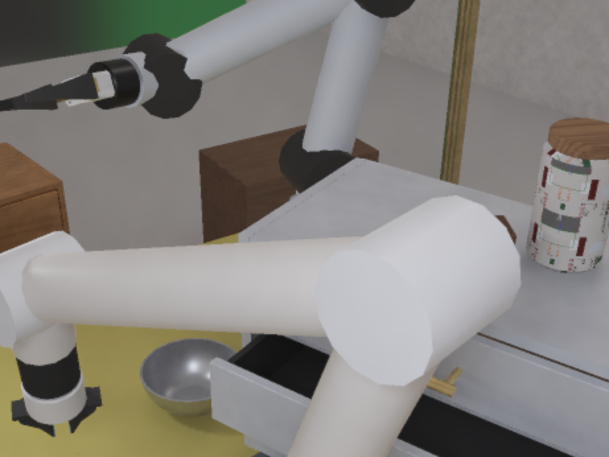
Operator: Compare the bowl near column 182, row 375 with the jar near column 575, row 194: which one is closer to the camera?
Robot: The jar.
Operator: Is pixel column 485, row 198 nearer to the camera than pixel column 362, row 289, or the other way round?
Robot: Pixel column 362, row 289.
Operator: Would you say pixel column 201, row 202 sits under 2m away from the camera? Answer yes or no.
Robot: No.
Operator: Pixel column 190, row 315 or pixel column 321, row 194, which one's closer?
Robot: Pixel column 190, row 315.
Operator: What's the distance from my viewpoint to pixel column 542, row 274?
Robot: About 0.84m.
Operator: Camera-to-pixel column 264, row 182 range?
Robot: About 2.58m.
